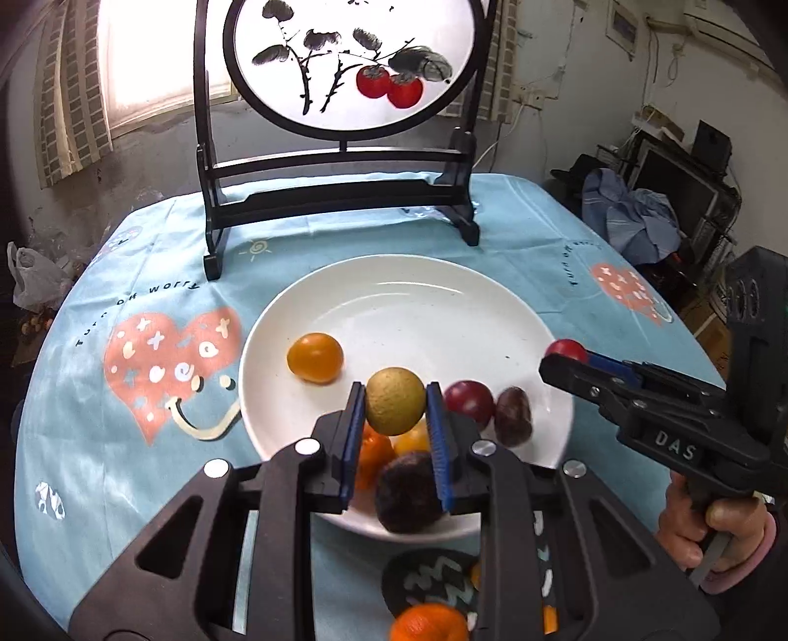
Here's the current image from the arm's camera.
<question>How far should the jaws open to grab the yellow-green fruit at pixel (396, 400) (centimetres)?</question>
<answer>2.3</answer>
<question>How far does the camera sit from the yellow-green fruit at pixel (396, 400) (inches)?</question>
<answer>4.3</answer>
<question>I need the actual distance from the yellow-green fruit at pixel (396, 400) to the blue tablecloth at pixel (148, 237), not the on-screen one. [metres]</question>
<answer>0.479</answer>
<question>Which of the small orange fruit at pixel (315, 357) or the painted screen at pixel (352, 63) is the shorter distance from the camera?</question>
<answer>small orange fruit</answer>
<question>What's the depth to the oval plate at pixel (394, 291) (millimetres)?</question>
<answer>297</answer>
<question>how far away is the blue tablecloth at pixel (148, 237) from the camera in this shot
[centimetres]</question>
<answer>34.8</answer>
